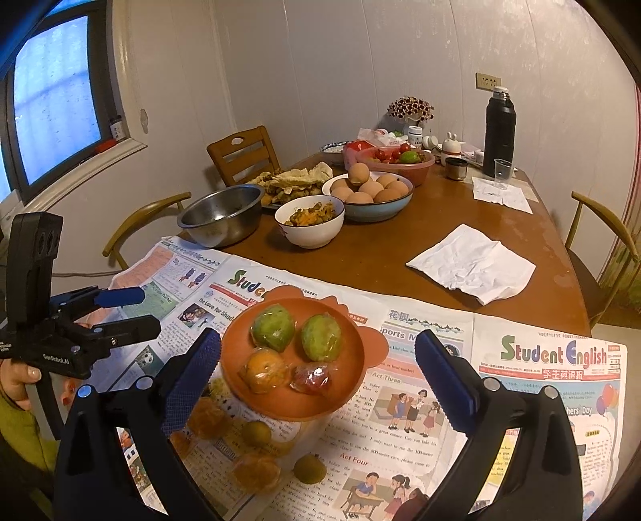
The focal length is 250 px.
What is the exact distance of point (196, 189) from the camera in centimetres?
115.7

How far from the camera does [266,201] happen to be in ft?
1.828

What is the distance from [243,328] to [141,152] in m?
1.062

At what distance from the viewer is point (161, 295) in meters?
0.359

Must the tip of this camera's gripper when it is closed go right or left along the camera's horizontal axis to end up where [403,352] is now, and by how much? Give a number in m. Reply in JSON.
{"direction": "right", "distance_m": 0.087}

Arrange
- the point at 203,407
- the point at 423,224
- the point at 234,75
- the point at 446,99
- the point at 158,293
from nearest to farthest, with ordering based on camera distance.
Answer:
the point at 203,407 → the point at 158,293 → the point at 423,224 → the point at 446,99 → the point at 234,75

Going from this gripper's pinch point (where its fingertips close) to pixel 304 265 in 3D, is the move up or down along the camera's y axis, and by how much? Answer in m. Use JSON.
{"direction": "up", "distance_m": 0.035}

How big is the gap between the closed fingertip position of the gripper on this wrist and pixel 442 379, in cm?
7.0

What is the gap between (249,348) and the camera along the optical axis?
25.7 centimetres

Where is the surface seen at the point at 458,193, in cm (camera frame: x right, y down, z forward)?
(34.1, -17.1, 50.8)

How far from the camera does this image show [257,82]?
1033 mm

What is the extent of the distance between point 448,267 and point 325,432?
26.7cm

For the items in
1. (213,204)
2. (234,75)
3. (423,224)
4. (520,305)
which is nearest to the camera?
(520,305)

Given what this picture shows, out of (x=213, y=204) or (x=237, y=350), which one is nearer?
(x=237, y=350)

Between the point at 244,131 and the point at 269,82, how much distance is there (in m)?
0.303

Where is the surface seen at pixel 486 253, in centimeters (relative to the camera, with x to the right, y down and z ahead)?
(26.6, -1.8, 32.0)

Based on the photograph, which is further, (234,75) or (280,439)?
(234,75)

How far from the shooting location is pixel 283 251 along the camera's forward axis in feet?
1.348

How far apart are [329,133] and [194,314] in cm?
110.1

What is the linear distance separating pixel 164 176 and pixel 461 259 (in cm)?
122.0

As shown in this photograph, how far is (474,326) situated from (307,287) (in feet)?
0.711

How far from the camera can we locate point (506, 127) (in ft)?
1.530

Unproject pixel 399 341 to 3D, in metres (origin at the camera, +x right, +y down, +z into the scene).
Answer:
(0.087, 0.082, 0.243)

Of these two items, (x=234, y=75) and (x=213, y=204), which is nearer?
(x=213, y=204)

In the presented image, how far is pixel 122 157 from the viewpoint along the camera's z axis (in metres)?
0.732

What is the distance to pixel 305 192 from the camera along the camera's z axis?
1.795 feet

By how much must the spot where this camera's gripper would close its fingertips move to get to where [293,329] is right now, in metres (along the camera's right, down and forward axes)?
(-0.026, 0.030, 0.117)
